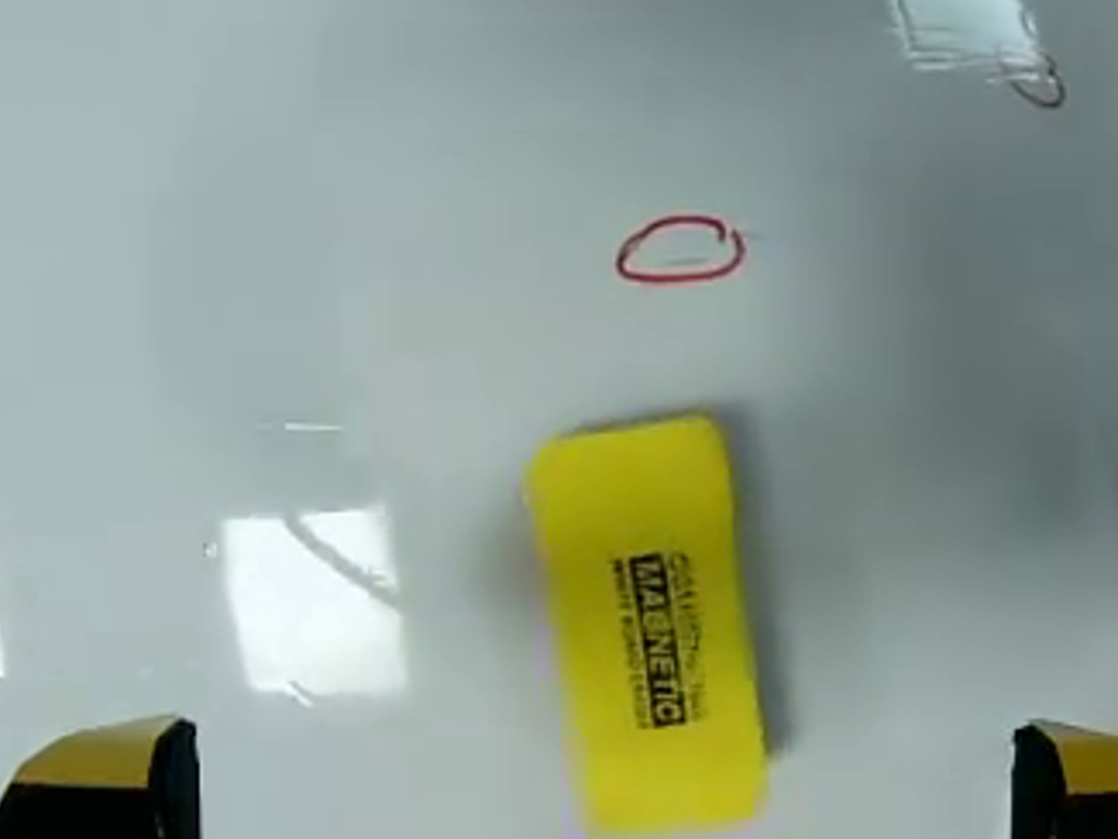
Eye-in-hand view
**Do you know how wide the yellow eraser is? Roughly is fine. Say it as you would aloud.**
Forty-six millimetres

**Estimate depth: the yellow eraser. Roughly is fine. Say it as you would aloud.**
One hundred seventy-six millimetres

